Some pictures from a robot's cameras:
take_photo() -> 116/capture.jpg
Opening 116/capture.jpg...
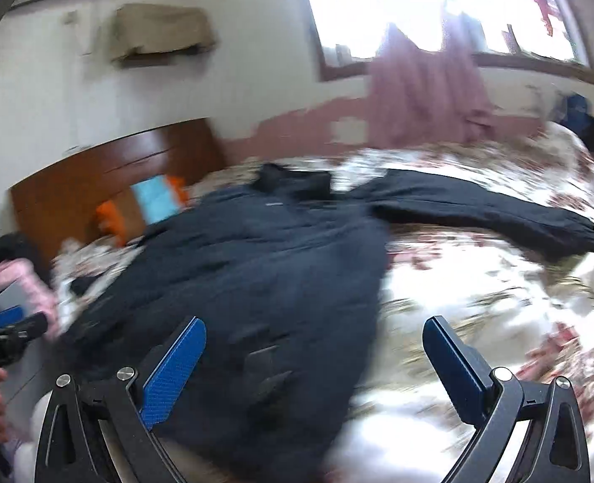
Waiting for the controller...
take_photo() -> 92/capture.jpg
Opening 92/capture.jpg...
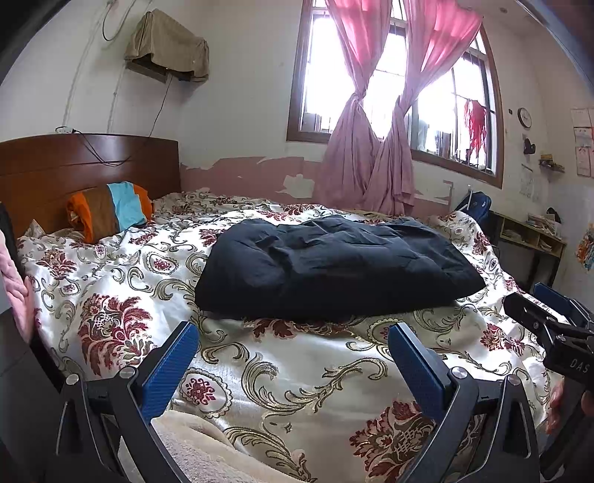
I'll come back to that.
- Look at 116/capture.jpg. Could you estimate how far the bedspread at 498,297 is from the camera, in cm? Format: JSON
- {"value_cm": 19.1}
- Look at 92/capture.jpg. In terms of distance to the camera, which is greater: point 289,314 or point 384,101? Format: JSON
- {"value": "point 384,101"}
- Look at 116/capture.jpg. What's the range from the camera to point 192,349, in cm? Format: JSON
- {"value_cm": 9.7}
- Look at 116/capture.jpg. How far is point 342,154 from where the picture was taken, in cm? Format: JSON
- {"value_cm": 114.3}
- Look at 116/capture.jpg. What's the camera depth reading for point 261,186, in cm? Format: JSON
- {"value_cm": 70.2}
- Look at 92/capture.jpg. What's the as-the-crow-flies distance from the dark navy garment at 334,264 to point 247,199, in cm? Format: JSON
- {"value_cm": 111.6}
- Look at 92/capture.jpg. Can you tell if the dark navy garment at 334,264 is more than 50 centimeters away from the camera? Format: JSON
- {"value": false}
